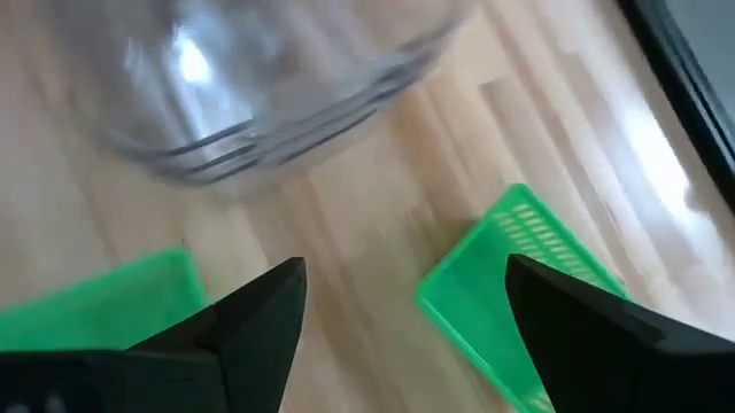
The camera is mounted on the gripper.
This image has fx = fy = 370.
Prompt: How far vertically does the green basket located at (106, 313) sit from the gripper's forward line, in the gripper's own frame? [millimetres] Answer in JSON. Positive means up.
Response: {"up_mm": -100}

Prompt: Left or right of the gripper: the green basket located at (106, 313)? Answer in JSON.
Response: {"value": "left"}

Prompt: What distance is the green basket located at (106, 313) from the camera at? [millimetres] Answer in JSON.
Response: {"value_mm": 251}

